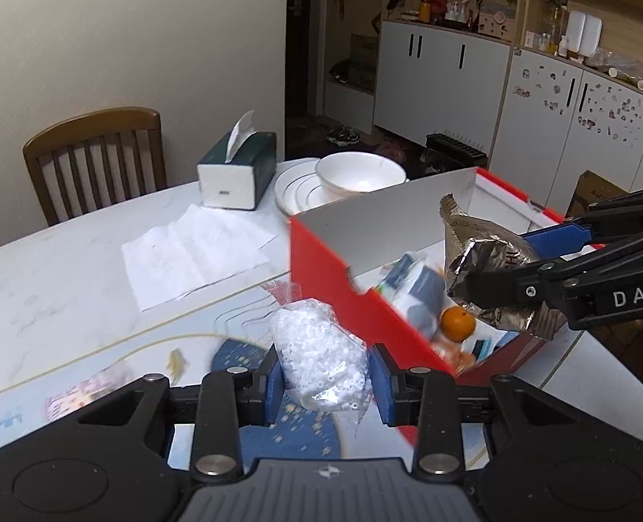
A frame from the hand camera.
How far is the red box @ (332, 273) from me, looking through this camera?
30.9 cm
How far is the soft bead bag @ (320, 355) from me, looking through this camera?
13.5 cm
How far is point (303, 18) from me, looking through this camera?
264.9 cm
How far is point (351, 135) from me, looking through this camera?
276.9 cm
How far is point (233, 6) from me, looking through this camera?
101.1 cm
